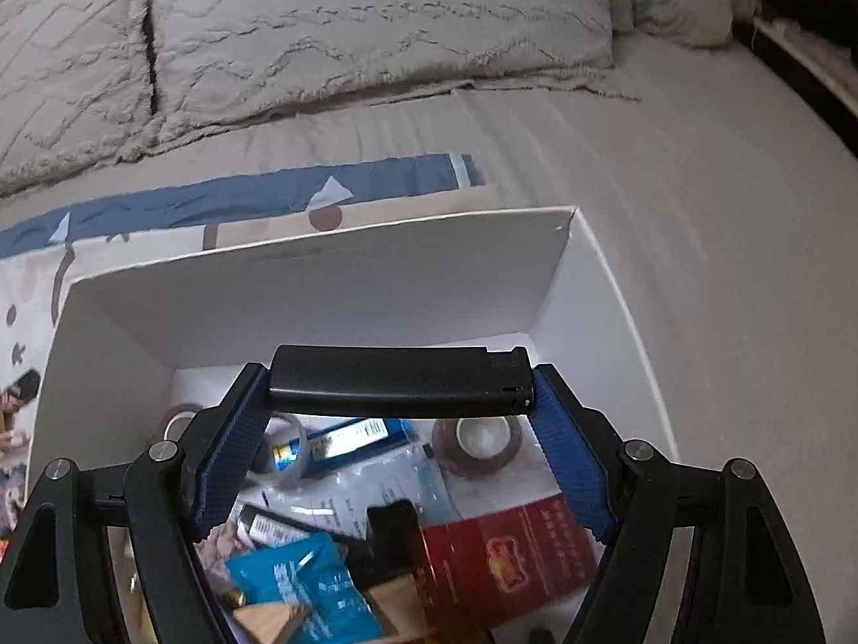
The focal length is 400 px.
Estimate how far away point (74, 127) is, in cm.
40.2
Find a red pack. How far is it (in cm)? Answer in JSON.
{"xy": [512, 545], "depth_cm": 14.3}
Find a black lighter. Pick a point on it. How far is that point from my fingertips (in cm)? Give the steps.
Where the fingertips would meet: pixel (404, 374), depth ≈ 12.9 cm
Black lighter: pixel (397, 381), depth ≈ 10.8 cm
Forward = object depth - fingertip depth = 10.8 - 12.9 = -2.1 cm
Right of the fingertips ≈ -0.2 cm
Down from the fingertips ≈ -0.4 cm
Total distance = sqrt(forward^2 + right^2 + down^2) = sqrt((-2.1)^2 + (-0.2)^2 + (-0.4)^2) = 2.1 cm
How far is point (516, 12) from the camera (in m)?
0.422
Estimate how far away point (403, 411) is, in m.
0.105
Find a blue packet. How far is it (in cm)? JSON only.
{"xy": [299, 583], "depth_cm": 13.9}
